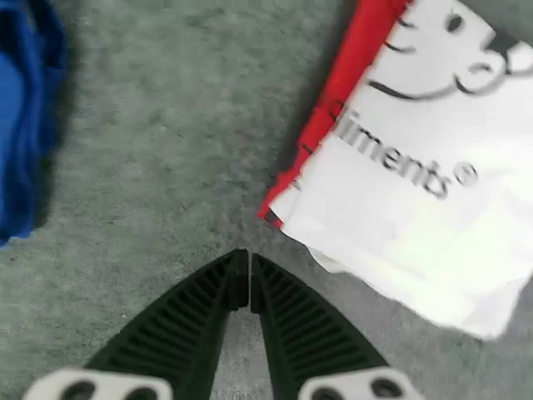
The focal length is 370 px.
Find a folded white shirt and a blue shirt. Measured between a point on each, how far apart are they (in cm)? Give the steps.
Folded white shirt: pixel (408, 182), depth ≈ 22.3 cm
Blue shirt: pixel (21, 124), depth ≈ 22.1 cm
Gap in the image plane ≈ 23.1 cm
Depth gap = 22.3 - 22.1 = 0.2 cm
Distance = √(gap in the image plane² + depth gap²) = √(23.1² + 0.2²) = 23.1 cm
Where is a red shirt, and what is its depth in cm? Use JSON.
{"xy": [333, 109], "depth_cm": 23.1}
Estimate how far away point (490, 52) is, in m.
0.209
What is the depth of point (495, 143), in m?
0.217
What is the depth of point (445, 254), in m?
0.220
